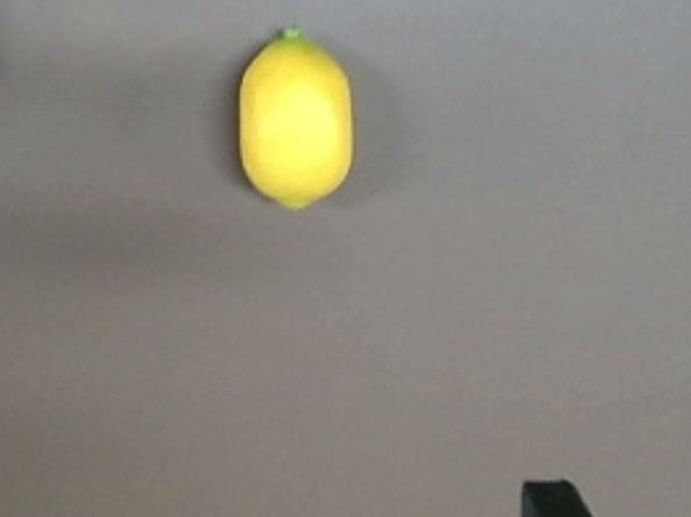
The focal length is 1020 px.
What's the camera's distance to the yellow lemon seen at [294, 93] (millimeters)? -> 503 millimeters.
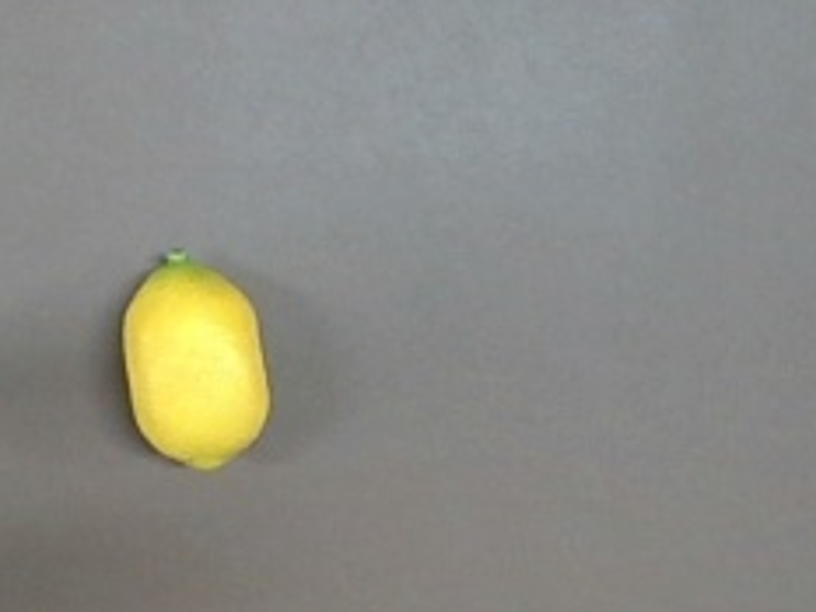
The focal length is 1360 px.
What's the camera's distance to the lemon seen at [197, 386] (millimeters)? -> 548 millimeters.
